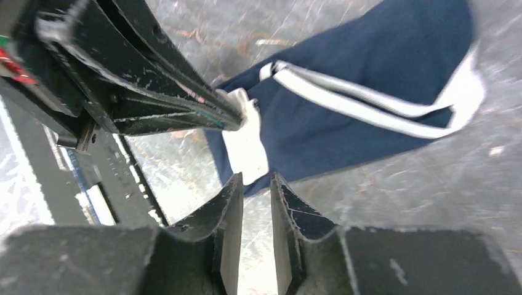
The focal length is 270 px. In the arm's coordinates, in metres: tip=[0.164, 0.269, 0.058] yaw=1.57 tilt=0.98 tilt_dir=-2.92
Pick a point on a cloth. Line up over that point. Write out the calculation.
Cloth: at (397, 50)
Spot straight below the gripper: (278, 174)
Error right in the picture ≈ 0.081 m
Error up in the picture ≈ 0.081 m
Picture right, in the arm's axes = (cos(yaw), sin(yaw)) = (cos(1.57), sin(1.57)) = (0.001, 1.000)
Picture up, in the arm's axes = (-sin(yaw), cos(yaw)) = (-1.000, 0.001)
Move = error right × picture right + error up × picture up = 0.081 × (0.001, 1.000) + 0.081 × (-1.000, 0.001) = (-0.081, 0.081) m
New position = tip + move = (0.164, 0.269) + (-0.081, 0.081) = (0.083, 0.350) m
Length of the move = √((-0.081)² + 0.081²) = 0.115 m
Lined up before the move (within 0.02 m)? 0.115 ≥ 0.02, so no
